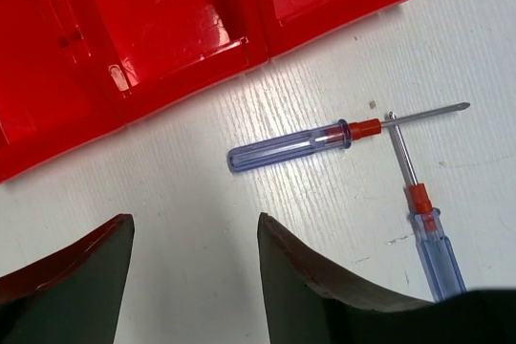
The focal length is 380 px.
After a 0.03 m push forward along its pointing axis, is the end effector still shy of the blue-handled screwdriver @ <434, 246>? yep
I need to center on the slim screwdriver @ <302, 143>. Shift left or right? right
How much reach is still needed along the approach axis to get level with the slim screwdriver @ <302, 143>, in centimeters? ~12.7 cm
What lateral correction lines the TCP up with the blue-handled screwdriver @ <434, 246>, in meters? right by 0.184 m
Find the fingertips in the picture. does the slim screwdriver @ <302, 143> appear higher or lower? higher
